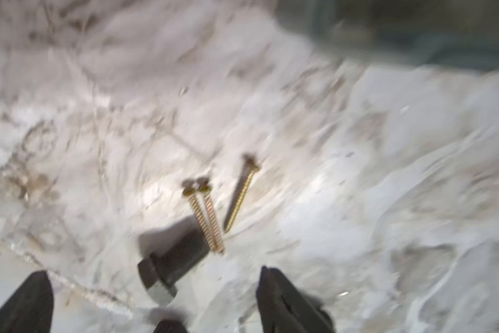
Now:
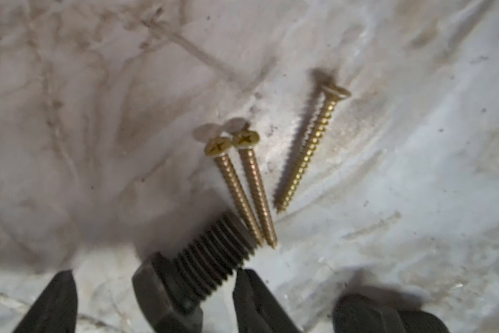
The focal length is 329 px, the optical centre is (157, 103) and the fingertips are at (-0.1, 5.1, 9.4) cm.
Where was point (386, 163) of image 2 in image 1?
[288, 209]
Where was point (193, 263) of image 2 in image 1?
[174, 261]
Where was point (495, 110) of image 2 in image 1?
[348, 183]
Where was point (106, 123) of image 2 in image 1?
[129, 174]
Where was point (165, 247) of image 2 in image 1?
[157, 250]
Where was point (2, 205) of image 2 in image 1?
[66, 216]
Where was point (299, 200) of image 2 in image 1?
[237, 227]
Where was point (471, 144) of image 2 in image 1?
[337, 202]
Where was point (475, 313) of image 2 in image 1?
[359, 315]
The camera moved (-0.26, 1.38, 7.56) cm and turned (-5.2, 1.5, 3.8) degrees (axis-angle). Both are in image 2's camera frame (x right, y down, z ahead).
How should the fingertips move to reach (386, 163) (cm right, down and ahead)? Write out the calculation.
Match in image 1: (288, 209)
Lens distortion: small
Without the rotation = (288, 209) rotated by (5.2, -1.5, -3.8) degrees = (281, 168)
Shift in x = 281 - 386 = -105 px
Pixels from centre = 281 - 157 = 124 px
Depth = (focal length * move right - pixels from centre * move ahead) / shift = (329 * (-0.26) - 124 * 7.56) / (-105) = (-85.54 - 937.44) / (-105) = -1022.98 / (-105) = 9.7 cm
Right of the camera: about 6.8 cm
Down from the camera: about 1.6 cm
Offset = (right, down, depth) - fingertips = (6.8, 1.6, 9.7) - (-0.1, 5.1, 9.4) = (6.9, -3.5, 0.3) cm
Between the fingers? no
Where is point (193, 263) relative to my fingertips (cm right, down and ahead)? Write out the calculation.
Match in image 1: (174, 261)
Lens distortion: small, but non-square pixels can throw off triangulation
Depth by eye: about 9.1 cm
Right of the camera: about 1.0 cm
Down from the camera: about 4.1 cm
Offset = (right, down, depth) - fingertips = (1.0, 4.1, 9.1) - (-0.1, 5.1, 9.4) = (1.1, -1.0, -0.3) cm
Between the fingers? yes
